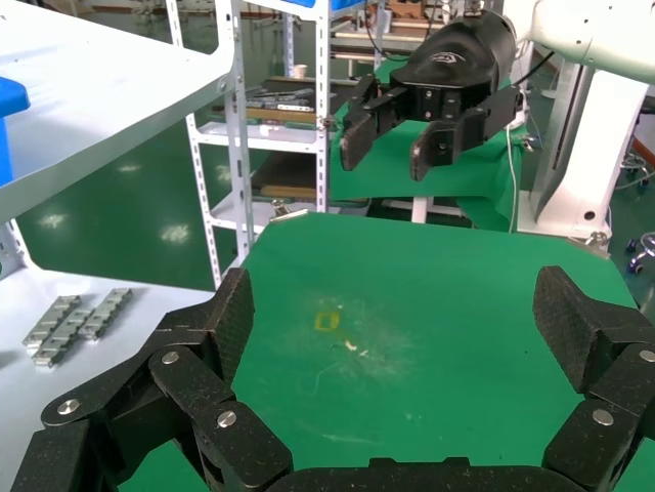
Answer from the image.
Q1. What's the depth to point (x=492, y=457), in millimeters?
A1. Depth: 435 millimeters.

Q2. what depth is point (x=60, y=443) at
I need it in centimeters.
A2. Around 8.7 centimeters.

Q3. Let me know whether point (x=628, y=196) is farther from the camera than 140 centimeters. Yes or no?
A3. yes

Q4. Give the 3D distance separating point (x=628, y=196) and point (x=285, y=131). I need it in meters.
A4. They're about 2.397 meters apart.

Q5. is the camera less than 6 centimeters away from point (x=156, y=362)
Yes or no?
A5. no

